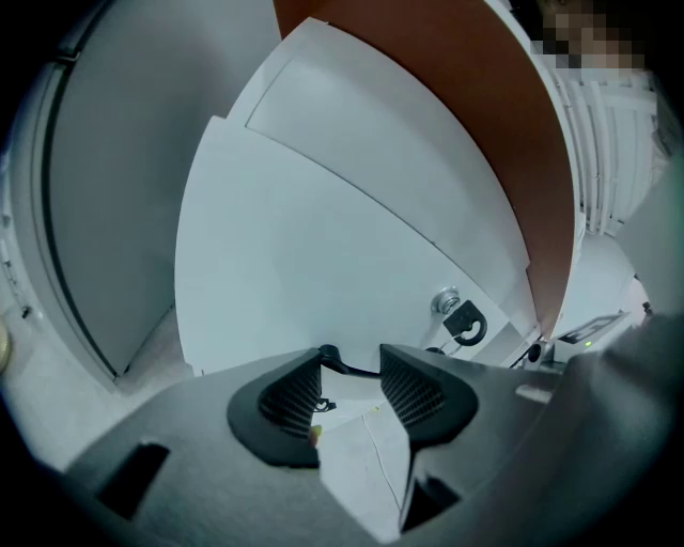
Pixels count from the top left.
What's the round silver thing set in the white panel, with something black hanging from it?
A lock with a key in it

What's nearer the camera in this picture, the spot at pixel (235, 246) or the spot at pixel (305, 288)?
The spot at pixel (235, 246).

How far back is the spot at pixel (425, 233) relative to the white panel at (374, 140), as seen by the camera? I need it in m.
0.031 m.

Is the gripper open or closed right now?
Open

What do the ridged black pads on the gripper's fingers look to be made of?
Rubber or soft plastic

